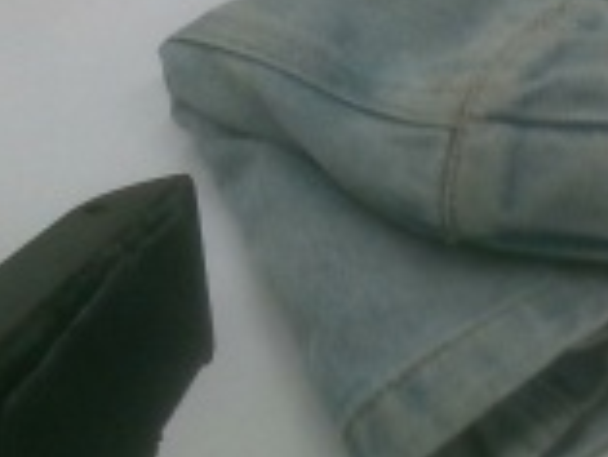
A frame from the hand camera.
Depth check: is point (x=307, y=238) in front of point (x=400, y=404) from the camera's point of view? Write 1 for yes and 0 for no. 0
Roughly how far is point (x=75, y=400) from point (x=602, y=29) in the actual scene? 14.7 cm
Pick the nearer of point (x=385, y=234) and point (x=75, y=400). point (x=75, y=400)
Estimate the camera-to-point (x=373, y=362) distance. 17.8 cm
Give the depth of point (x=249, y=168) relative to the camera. 23.2 cm
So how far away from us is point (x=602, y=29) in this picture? 18.1 cm
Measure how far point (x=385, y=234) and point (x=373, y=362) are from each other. 3.8 cm
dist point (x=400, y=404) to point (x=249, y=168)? 8.6 cm
